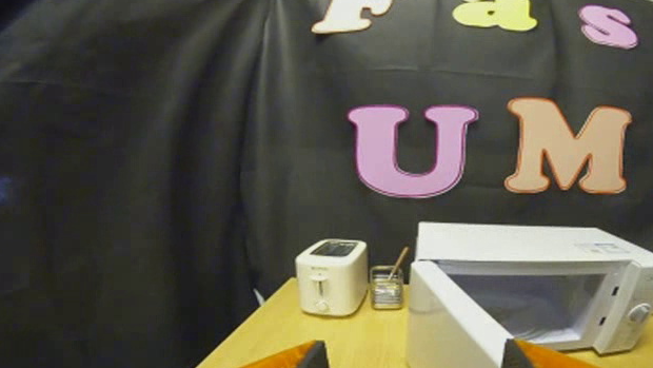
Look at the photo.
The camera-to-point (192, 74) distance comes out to 29.4 inches.
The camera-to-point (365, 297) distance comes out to 30.3 inches.
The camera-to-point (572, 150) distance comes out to 26.3 inches.
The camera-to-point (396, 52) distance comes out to 30.3 inches.
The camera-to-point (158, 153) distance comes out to 27.8 inches.
